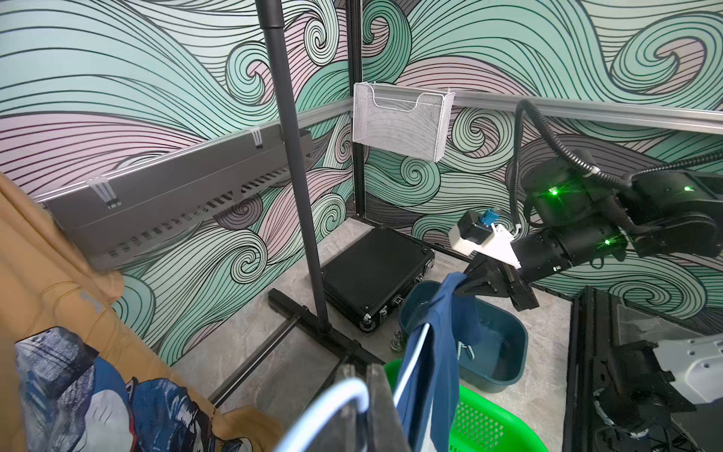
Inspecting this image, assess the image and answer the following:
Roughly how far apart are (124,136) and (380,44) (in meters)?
0.622

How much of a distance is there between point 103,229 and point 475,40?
74.5 centimetres

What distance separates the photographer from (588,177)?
27.4 centimetres

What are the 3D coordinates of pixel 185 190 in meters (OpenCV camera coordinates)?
(-0.244, -0.054, 0.360)

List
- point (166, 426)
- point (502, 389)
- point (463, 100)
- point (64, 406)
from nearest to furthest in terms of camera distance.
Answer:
point (64, 406) → point (166, 426) → point (502, 389) → point (463, 100)

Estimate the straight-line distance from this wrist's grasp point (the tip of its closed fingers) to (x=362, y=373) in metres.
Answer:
0.475

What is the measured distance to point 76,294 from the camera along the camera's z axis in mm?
260

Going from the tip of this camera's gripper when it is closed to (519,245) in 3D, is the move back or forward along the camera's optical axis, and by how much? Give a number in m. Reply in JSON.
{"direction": "forward", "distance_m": 0.253}

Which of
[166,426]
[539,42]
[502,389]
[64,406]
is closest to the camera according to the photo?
[64,406]

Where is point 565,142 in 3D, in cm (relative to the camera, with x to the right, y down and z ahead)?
(46.4, -18.5, 56.4)

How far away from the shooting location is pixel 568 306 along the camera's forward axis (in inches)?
24.81

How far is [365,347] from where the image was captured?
57.3 centimetres

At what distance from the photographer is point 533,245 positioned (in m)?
0.335

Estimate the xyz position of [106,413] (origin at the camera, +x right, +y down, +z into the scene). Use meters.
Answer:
(-0.250, 0.171, 0.253)

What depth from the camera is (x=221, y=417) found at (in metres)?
0.445

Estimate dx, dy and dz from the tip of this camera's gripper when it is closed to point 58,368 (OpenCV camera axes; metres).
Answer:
(-0.263, 0.063, 0.127)

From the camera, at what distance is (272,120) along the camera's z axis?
0.600m

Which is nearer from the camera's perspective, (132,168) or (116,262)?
(116,262)

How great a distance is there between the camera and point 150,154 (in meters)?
0.444

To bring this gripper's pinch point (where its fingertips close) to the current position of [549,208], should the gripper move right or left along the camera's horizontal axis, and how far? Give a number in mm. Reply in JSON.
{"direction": "right", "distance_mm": 230}

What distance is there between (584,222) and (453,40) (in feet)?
1.659

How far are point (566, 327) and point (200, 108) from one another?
0.899 m

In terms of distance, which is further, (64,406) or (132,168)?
(132,168)

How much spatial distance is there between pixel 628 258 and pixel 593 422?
0.373 metres

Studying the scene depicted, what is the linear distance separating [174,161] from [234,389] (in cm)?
42.9

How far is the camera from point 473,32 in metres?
0.564

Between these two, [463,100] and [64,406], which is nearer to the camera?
[64,406]
